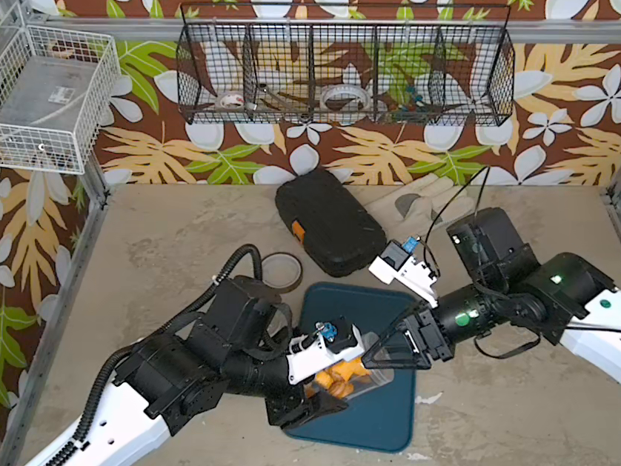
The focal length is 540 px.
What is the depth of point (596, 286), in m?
0.526
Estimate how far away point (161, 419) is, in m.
0.477
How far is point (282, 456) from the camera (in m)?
0.868
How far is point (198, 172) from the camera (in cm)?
124.8
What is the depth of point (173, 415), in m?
0.484
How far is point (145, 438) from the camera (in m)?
0.472
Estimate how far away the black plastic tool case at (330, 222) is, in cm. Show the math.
Actual span ≈ 17.3 cm
Opposite edges: (298, 248), (361, 197)
Span in pixels = √((361 - 298)² + (248 - 197)²) = 81 px
Distance from the camera = focal length × actual span / span in pixels = 540 × 17.3 / 81 = 115.3 cm
